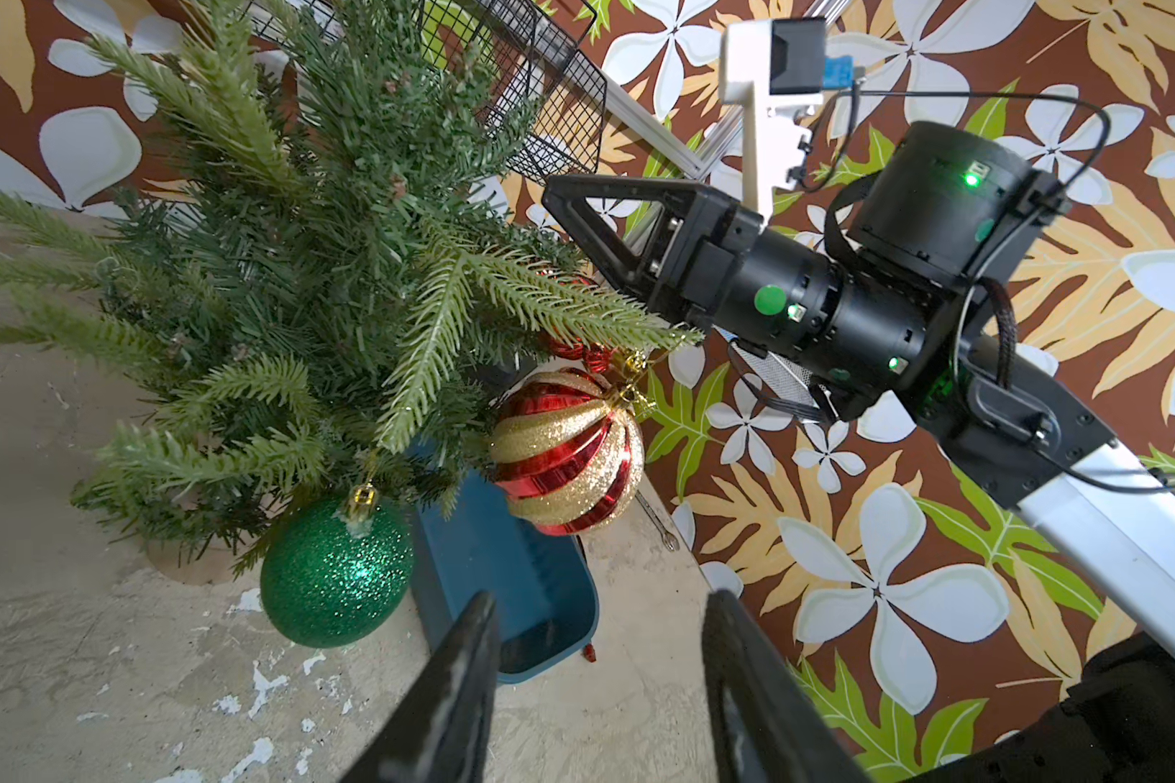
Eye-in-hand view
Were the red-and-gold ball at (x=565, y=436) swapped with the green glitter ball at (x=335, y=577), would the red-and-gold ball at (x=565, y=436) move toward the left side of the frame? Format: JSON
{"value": "yes"}
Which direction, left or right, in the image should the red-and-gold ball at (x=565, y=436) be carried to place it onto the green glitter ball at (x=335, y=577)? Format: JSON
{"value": "left"}
